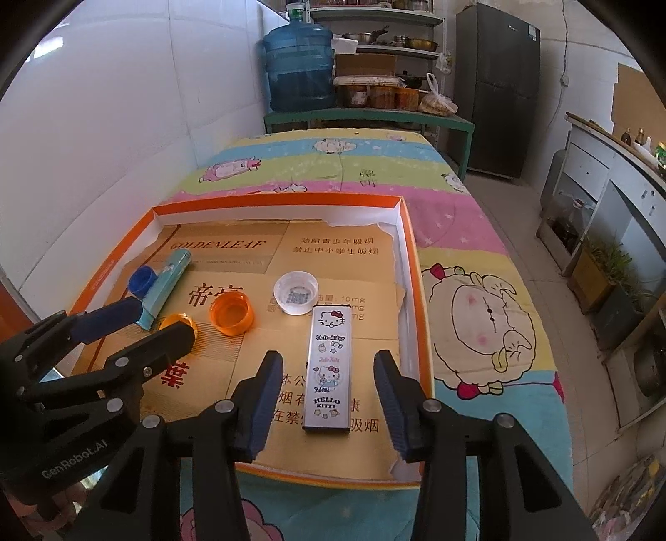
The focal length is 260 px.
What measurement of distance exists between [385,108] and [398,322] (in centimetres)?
98.7

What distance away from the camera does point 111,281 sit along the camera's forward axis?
20.2 centimetres

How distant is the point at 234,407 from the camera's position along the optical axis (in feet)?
0.25

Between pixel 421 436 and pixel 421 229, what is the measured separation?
8.67 inches

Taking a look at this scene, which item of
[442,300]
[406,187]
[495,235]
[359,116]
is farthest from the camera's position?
[359,116]

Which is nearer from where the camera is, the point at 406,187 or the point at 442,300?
the point at 442,300

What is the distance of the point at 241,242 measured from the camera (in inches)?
9.42

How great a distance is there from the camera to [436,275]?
0.668 ft

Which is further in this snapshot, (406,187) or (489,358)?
(406,187)

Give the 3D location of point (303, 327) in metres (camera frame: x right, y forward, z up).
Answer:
(-0.019, 0.169, -0.024)

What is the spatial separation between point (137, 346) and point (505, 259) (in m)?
0.30

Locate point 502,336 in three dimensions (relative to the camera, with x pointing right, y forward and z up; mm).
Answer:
(129, 159, -34)

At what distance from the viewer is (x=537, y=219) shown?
1230mm

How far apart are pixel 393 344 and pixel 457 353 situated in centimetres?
4.6

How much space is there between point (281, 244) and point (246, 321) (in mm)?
94

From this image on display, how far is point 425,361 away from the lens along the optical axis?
123 mm

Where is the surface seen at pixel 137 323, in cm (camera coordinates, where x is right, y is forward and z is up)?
(-15.9, 16.5, -2.7)

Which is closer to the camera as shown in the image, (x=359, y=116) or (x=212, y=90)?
(x=212, y=90)

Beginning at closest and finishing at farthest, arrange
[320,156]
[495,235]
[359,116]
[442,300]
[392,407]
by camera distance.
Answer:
[392,407] < [442,300] < [495,235] < [320,156] < [359,116]

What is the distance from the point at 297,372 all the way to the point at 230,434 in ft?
0.28

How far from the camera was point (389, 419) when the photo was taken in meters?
0.09

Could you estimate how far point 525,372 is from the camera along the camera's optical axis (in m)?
0.14

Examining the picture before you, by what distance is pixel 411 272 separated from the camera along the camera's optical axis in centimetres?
17.4
